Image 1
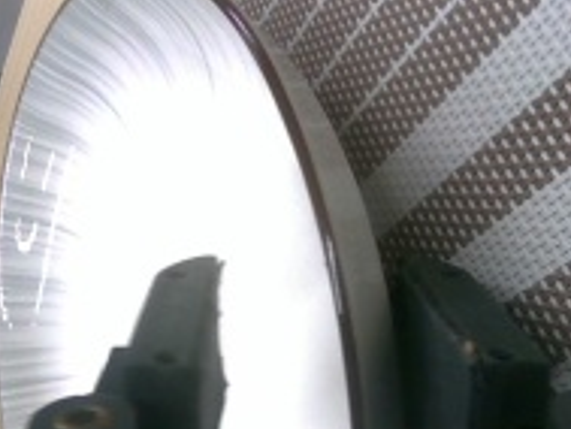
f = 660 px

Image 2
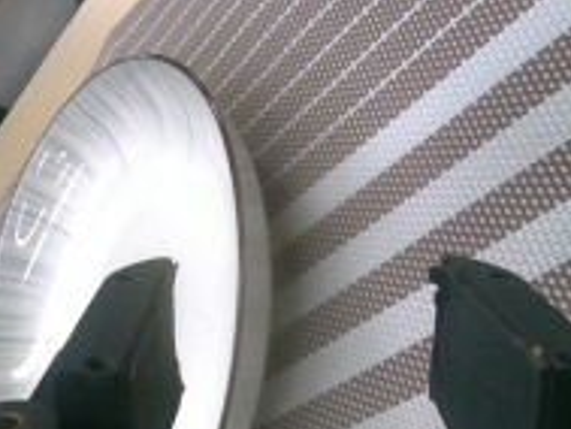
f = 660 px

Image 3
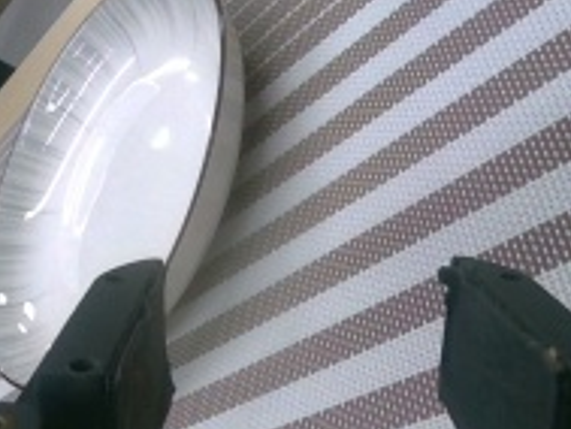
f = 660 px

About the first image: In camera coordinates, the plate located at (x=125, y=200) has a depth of 19.4 centimeters.
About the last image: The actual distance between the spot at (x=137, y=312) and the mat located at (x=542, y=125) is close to 12.2 centimeters.
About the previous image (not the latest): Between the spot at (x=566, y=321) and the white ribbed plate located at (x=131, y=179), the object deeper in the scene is the white ribbed plate located at (x=131, y=179).
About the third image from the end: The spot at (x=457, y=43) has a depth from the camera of 11.4 centimeters.
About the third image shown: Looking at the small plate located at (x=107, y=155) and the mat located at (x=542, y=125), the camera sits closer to the mat.
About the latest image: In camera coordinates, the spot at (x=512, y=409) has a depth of 7.8 centimeters.
